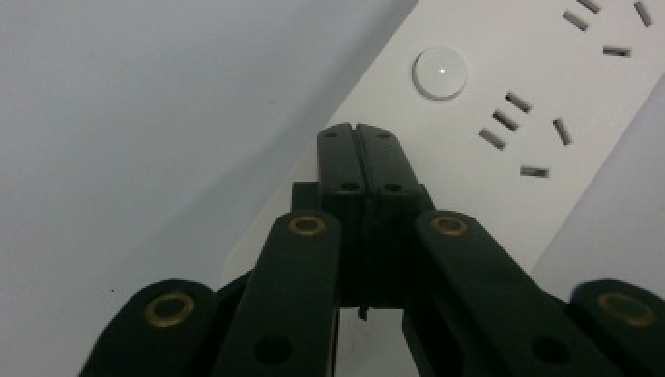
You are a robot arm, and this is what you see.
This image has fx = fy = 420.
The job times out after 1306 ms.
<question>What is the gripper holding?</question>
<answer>Nothing; its jaws are closed</answer>
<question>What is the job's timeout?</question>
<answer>The timeout is 1306 ms.</answer>
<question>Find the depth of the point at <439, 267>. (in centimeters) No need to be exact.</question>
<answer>approximately 7 cm</answer>
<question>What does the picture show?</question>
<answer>A black robotic gripper with brass-coloured pivot rings is above a white power strip with a round button and socket slots, on a plain pale surface.</answer>
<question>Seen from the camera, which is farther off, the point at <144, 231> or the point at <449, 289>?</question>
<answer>the point at <144, 231></answer>
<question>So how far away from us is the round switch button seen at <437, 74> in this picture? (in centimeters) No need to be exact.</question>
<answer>approximately 12 cm</answer>
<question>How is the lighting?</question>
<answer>Dim and slightly grainy</answer>
